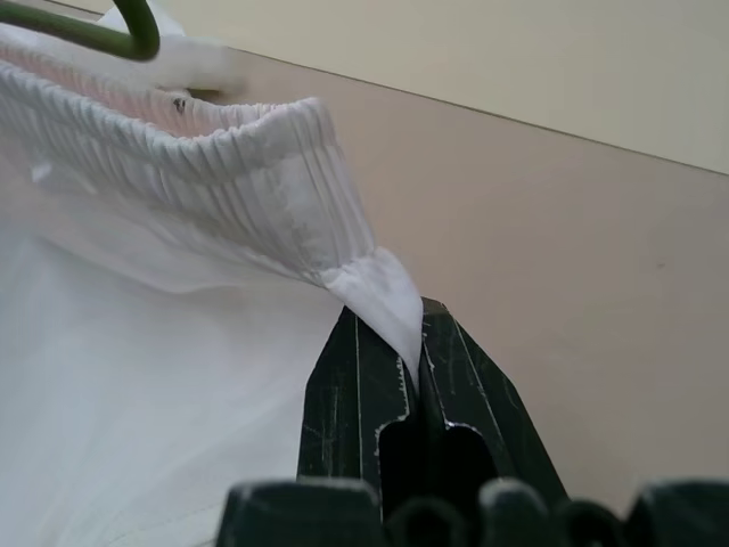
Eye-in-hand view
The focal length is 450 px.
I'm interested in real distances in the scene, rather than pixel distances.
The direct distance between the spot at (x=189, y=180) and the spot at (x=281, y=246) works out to 20 millimetres.
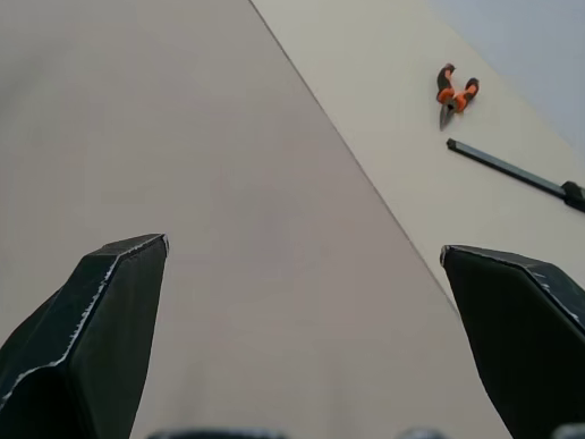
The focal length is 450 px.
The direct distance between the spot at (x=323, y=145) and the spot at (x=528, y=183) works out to 253 millimetres.
